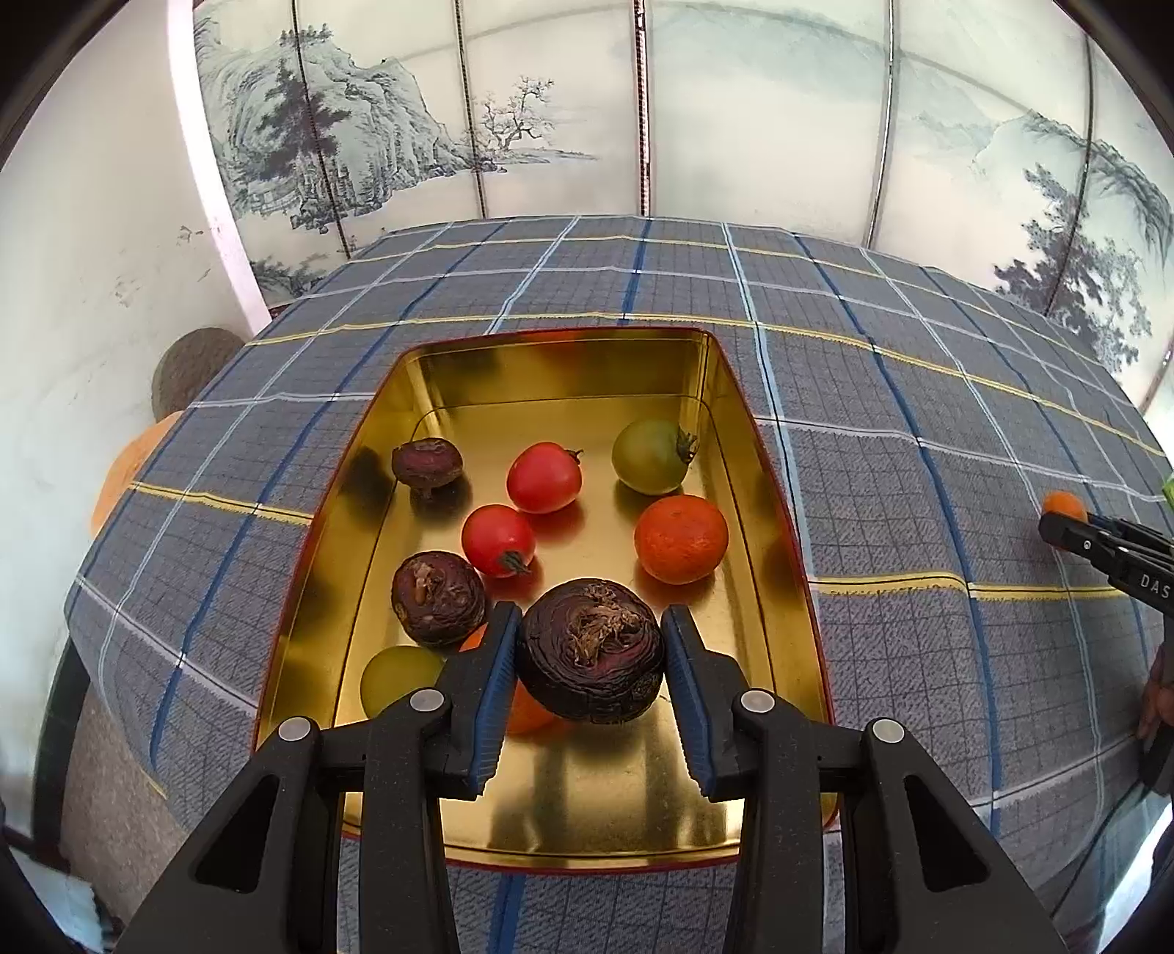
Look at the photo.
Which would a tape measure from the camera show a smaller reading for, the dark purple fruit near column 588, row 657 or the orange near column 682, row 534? the dark purple fruit
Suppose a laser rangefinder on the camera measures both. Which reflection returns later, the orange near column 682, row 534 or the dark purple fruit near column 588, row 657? the orange
